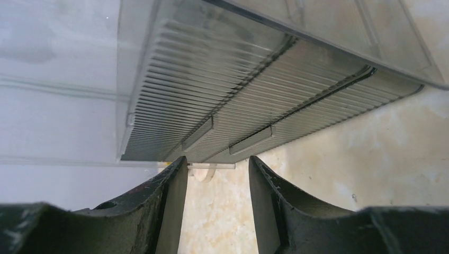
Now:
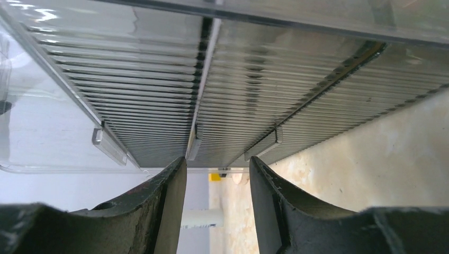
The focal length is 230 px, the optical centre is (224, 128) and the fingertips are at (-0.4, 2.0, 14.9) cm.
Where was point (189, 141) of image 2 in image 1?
[193, 133]
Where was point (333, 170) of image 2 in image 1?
[304, 162]
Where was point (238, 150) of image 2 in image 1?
[228, 143]
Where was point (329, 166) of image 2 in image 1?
[300, 159]
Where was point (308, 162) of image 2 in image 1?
[280, 157]
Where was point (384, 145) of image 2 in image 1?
[347, 141]
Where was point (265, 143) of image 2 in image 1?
[254, 138]
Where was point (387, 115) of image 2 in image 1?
[349, 120]
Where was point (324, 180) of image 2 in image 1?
[295, 171]
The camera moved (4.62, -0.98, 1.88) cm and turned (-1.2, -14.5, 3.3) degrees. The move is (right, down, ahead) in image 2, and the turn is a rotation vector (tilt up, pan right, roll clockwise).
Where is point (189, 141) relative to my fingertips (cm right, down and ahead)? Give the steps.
Same point in image 1: (193, 133)
Lens distortion: small
With the camera's turn undone = (193, 133) rotated by (1.2, 14.5, -3.3) degrees = (252, 128)
Shift in x = 252 - 189 = 63 px
Pixels from centre = 252 - 224 = 28 px
Depth = (focal length * move right - pixels from centre * move ahead) / shift = (230 * 4.62 - 28 * 1.88) / 63 = (1062.6 - 52.64) / 63 = 1009.96 / 63 = 16.0 cm
Right of the camera = (x - centre x) * depth / focal length = (189 - 224) * 16.0 / 230 = -2.4 cm
Down from the camera = (y - centre y) * depth / focal length = (141 - 128) * 16.0 / 230 = 0.9 cm
From the fingertips = (right, down, depth) - fingertips = (-2.4, 0.9, 16.0) - (-0.4, 2.0, 14.9) = (-2.0, -1.1, 1.1) cm
Would the fingertips close on that exact spot? no
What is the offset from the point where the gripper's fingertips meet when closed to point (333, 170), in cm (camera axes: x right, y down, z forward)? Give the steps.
Same point in image 1: (304, 162)
Lens distortion: small
With the camera's turn undone = (304, 162) rotated by (1.2, 14.5, -3.3) degrees = (379, 154)
Shift in x = 379 - 333 = 46 px
Pixels from centre = 379 - 224 = 155 px
Depth = (focal length * move right - pixels from centre * move ahead) / shift = (230 * 4.62 - 155 * 1.88) / 46 = (1062.6 - 291.4) / 46 = 771.2 / 46 = 16.8 cm
Right of the camera = (x - centre x) * depth / focal length = (333 - 224) * 16.8 / 230 = 8.0 cm
Down from the camera = (y - centre y) * depth / focal length = (170 - 128) * 16.8 / 230 = 3.1 cm
From the fingertips = (right, down, depth) - fingertips = (8.0, 3.1, 16.8) - (-0.4, 2.0, 14.9) = (8.4, 1.1, 1.9) cm
Would the fingertips close on that exact spot? no
